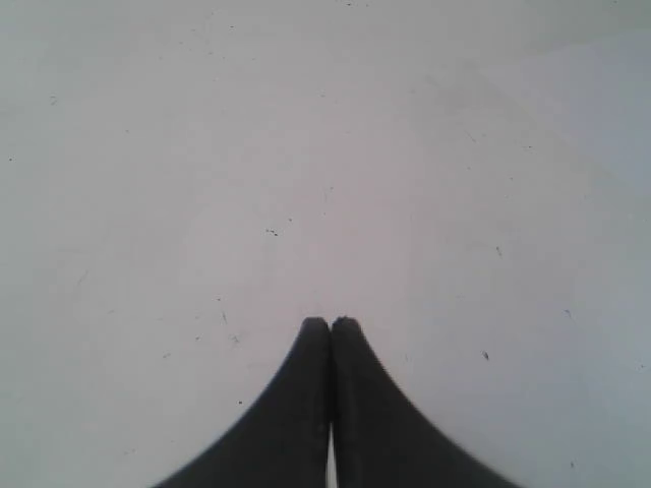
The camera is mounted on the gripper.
**Can you tell me which is farther away, the surface at x=89, y=297 or the surface at x=525, y=469?**
surface at x=89, y=297

**Depth of the surface at x=171, y=212 from the viewer? I need it in m. Number only.**
0.339

**Determine whether the surface at x=597, y=146 is positioned at a distance of less than 0.77 meters from the camera.**
Yes

**depth of the surface at x=397, y=321
I need it in m. Number only.**
0.281

**Find the depth of the surface at x=99, y=261. I need it in m. Number only.**
0.312

**Quick one: depth of the surface at x=273, y=86? I need it in m. Number only.**
0.452

